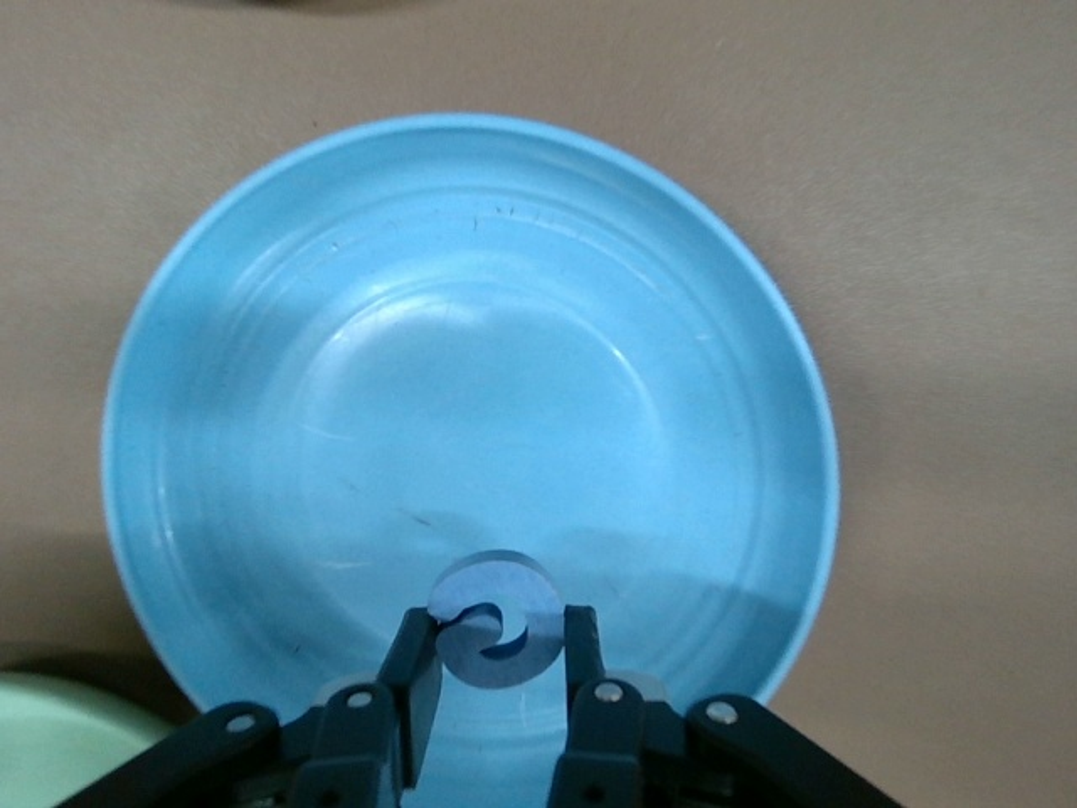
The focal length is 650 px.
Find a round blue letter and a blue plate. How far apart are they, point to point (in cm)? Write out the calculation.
Round blue letter: pixel (497, 620), depth ≈ 15.0 cm
Blue plate: pixel (472, 339), depth ≈ 18.6 cm
Offset across the image ≈ 6.9 cm
Depth offset = 18.6 − 15.0 = 3.6 cm
Distance = √(offset across the image² + depth offset²) = √(6.9² + 3.6²) = 7.8 cm
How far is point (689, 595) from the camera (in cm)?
18.7
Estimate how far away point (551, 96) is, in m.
0.180
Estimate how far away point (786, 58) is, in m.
0.174
